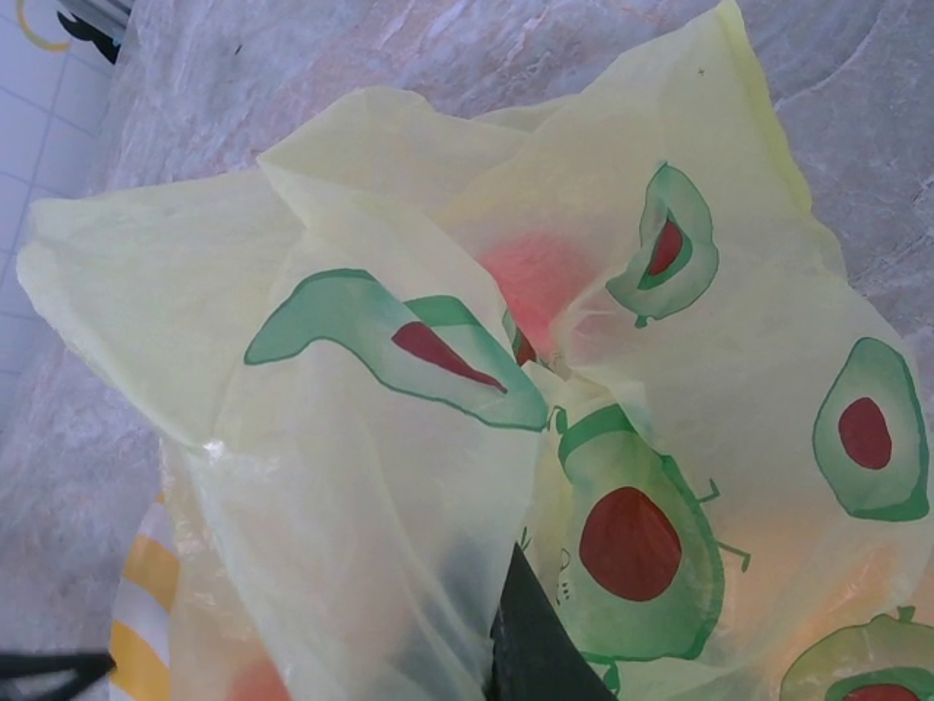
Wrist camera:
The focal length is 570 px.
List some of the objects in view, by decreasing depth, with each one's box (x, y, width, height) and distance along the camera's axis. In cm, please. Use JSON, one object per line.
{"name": "yellow and white striped object", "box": [109, 495, 69, 206], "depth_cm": 39.5}
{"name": "red object", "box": [479, 231, 118, 127], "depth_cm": 22.8}
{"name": "red object", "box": [648, 219, 35, 57], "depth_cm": 22.2}

